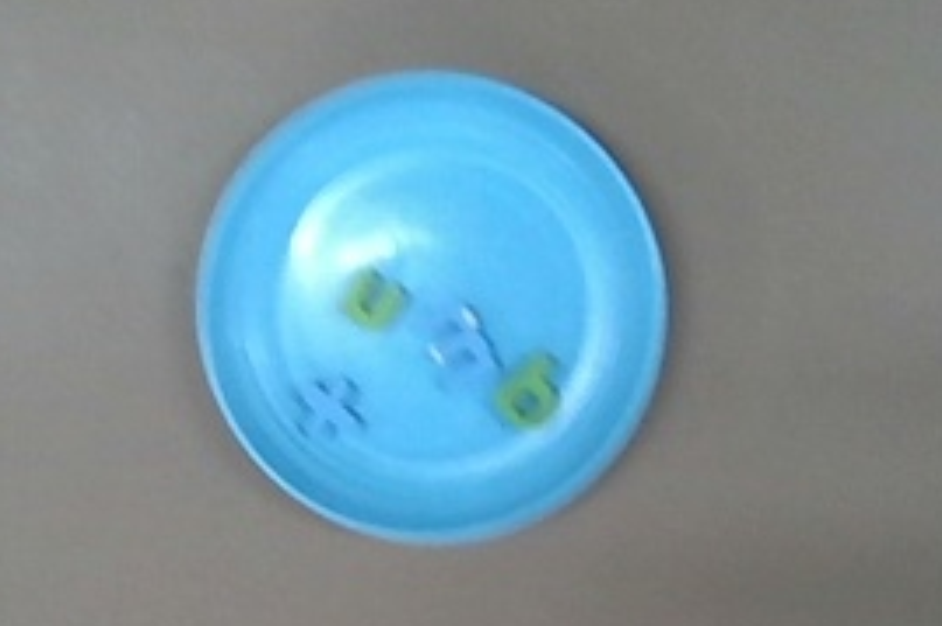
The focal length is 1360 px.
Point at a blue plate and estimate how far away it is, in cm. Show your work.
Position in the image: (428, 271)
Endpoints: (430, 75), (430, 540)
Size in the image = 540 - 75 = 465 px
Real size ≈ 19.9 cm
Distance = focal length * real size / size in the image = 1360 * 19.9 / 465 = 58.2 cm
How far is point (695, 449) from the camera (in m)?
0.603
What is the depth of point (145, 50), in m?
0.599
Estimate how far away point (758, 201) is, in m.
0.582
